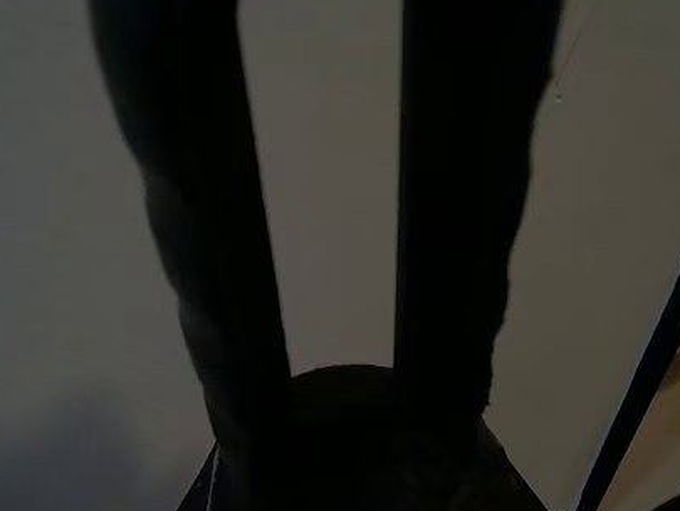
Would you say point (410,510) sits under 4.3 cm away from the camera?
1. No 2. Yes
1
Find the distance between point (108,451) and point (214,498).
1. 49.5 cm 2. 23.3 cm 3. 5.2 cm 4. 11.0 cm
2
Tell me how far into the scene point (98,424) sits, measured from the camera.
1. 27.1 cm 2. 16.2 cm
1
